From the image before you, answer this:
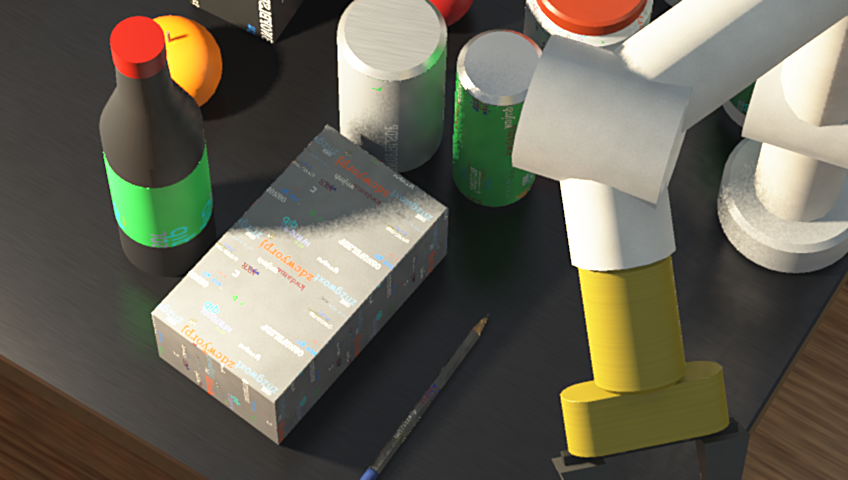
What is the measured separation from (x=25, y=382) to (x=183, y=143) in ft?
0.689

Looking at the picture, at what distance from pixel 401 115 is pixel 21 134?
0.257 metres

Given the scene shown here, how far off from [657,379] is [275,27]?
0.471 metres

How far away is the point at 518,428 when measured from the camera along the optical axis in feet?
5.200

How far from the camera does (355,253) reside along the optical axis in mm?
1569

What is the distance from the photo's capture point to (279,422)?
1553 millimetres

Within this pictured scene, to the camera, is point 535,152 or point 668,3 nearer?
point 535,152

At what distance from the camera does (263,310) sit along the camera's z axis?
61.04 inches

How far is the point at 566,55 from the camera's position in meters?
1.299

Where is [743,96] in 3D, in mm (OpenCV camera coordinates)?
(202, -91, 1656)

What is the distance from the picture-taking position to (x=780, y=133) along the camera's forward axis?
1.516 meters

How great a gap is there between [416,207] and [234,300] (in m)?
0.125

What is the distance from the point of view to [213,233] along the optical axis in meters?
1.629

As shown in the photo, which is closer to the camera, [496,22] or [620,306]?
[620,306]

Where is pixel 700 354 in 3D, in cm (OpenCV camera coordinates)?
(17.0, 7.1, 161.0)

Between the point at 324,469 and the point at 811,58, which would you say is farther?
the point at 324,469

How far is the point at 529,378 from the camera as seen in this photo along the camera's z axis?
160.0cm
